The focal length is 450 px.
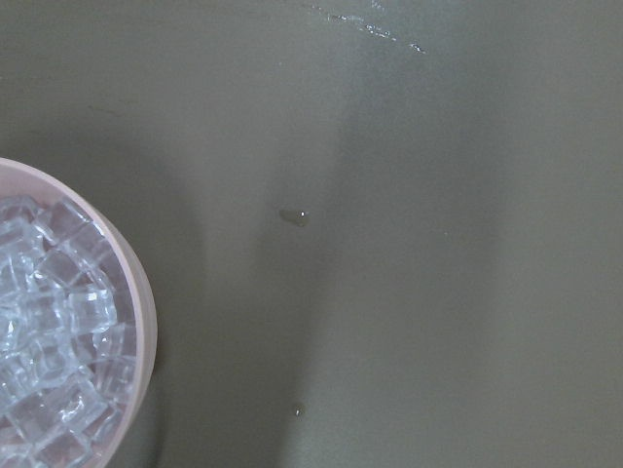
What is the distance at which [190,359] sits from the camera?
1.046ft

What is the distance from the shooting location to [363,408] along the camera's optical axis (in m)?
0.312

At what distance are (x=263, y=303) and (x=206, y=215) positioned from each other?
7.6cm

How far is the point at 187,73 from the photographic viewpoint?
1.113ft

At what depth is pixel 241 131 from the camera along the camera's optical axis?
1.095 ft

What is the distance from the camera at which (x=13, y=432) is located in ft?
0.842

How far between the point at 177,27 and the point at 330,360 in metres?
0.273

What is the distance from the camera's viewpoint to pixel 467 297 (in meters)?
0.317

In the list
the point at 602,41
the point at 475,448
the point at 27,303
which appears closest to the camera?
the point at 27,303

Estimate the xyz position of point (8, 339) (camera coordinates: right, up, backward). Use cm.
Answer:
(-17.6, -6.2, -25.9)

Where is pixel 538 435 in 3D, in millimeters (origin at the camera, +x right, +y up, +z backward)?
(154, -138, -307)

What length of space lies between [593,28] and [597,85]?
44 millimetres

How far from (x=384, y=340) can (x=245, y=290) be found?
104 millimetres

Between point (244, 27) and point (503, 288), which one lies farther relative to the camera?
point (244, 27)

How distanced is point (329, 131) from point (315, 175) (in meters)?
0.035

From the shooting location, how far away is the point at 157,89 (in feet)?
1.112

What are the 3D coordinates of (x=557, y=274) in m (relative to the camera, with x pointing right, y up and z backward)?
(0.172, -0.029, -0.317)

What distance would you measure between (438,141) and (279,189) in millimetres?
121

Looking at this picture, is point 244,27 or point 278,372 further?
point 244,27

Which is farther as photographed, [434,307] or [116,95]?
[116,95]

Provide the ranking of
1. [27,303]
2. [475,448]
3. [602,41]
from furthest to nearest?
[602,41]
[475,448]
[27,303]

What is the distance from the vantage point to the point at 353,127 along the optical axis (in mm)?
332

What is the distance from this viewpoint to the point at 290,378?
31.5 centimetres
